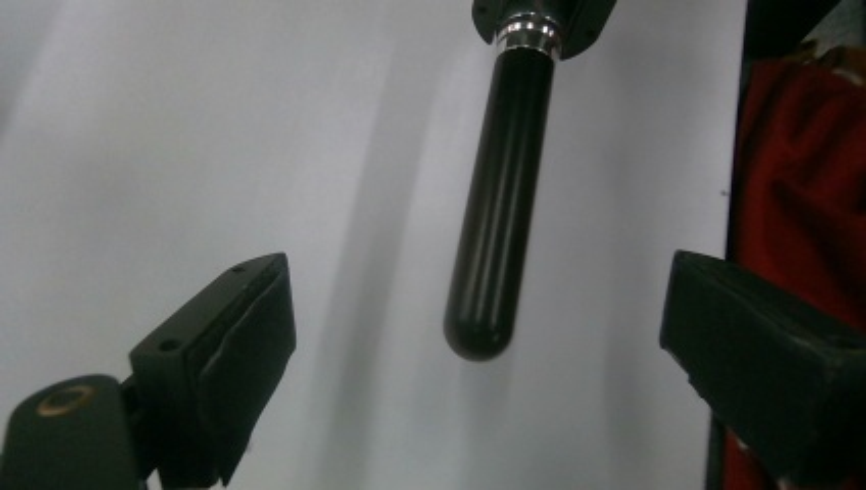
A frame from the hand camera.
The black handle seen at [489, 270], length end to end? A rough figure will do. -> approximately 0.08 meters
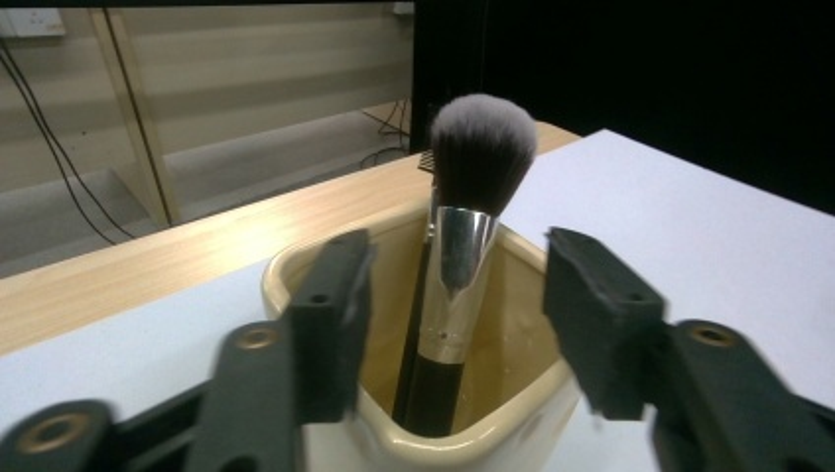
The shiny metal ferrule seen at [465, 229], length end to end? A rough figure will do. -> approximately 0.05 meters
